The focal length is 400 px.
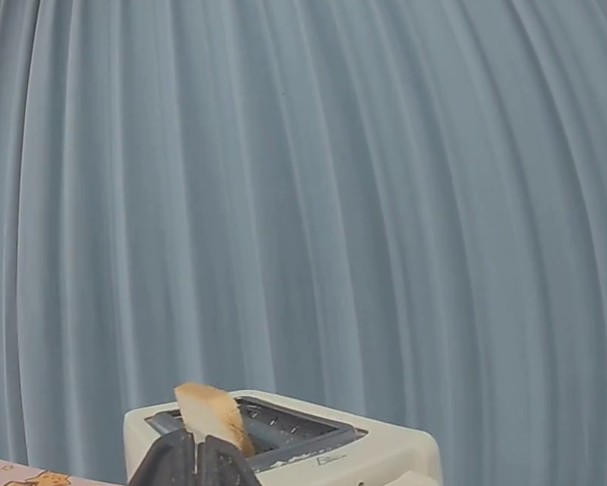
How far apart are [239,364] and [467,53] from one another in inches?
33.80

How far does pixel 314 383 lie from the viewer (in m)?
0.860

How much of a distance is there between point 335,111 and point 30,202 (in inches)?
38.06

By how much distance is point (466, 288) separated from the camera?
0.851 m

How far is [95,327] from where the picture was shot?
3.291 feet

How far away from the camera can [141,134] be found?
3.370 ft

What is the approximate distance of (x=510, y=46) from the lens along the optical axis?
0.799 metres

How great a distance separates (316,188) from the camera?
0.891 metres

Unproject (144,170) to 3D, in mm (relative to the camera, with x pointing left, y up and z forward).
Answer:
(429, 201, 1012)

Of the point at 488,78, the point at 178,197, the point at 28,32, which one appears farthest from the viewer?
the point at 28,32

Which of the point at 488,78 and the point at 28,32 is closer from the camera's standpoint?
the point at 488,78

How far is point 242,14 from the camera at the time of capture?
3.303 ft

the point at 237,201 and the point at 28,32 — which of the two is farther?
the point at 28,32

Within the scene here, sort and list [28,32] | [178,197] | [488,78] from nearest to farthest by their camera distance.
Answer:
[488,78], [178,197], [28,32]

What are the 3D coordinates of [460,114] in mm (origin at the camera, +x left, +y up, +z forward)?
(-345, 270, 835)

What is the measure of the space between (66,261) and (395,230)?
0.884m

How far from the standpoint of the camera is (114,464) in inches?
37.43

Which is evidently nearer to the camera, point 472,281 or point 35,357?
point 472,281

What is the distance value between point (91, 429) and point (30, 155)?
0.903 meters

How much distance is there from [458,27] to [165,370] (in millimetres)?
1069

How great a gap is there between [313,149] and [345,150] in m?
0.079

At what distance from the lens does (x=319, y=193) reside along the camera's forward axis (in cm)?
88.4

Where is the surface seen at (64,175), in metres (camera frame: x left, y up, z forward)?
(0.711, 0.209, 1.038)
